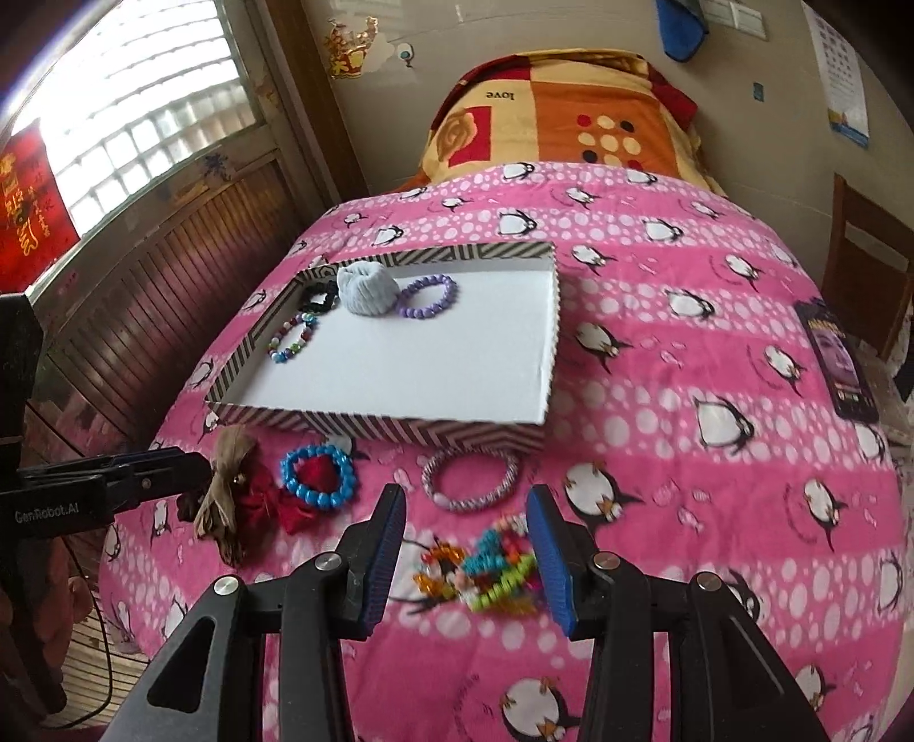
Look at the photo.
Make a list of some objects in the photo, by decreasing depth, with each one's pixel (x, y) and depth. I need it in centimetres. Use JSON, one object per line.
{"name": "black hair tie", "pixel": [331, 288], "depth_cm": 40.7}
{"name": "colorful beaded bracelet", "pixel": [311, 321], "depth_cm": 37.6}
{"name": "purple beaded bracelet", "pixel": [403, 310], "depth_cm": 34.5}
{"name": "gray fabric hair tie", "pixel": [366, 287], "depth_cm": 33.0}
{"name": "blue beaded bracelet", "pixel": [343, 462], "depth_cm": 24.8}
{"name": "red fabric hair tie", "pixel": [261, 501], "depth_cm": 23.1}
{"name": "white striped box", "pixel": [433, 433], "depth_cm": 22.7}
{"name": "silver beaded bracelet", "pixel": [487, 500], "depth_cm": 21.1}

